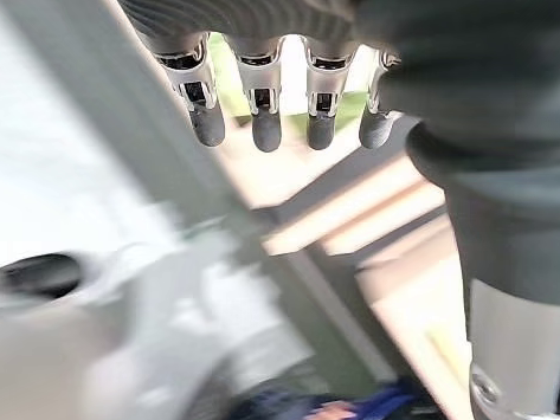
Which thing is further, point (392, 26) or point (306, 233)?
point (306, 233)

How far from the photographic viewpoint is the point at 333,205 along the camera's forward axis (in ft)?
0.965

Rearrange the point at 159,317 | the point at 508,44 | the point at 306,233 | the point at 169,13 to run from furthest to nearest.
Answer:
1. the point at 159,317
2. the point at 306,233
3. the point at 169,13
4. the point at 508,44

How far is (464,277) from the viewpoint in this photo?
7.2 cm

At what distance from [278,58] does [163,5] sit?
0.068 metres

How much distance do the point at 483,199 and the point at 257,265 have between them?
2.277ft

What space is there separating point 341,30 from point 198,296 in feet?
2.124

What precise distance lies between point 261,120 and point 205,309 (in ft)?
1.879

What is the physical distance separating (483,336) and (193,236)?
0.652m

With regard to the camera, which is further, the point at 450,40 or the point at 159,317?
the point at 159,317

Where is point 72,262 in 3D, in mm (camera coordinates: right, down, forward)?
(-318, 81, 586)

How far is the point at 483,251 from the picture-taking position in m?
0.065

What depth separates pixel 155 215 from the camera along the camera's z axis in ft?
2.197

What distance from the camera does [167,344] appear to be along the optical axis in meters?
0.641

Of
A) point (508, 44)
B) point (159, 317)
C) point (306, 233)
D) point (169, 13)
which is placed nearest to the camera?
point (508, 44)

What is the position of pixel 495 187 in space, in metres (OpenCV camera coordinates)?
(0.033, -0.003, 0.057)

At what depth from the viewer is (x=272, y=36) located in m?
0.086

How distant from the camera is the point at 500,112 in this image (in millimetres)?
51

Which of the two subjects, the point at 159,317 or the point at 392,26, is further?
the point at 159,317

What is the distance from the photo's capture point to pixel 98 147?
2.128ft

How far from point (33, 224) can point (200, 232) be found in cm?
25.5

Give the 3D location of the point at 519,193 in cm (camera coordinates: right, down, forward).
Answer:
(3.6, -0.2, 5.5)

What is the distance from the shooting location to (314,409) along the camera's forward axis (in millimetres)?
421
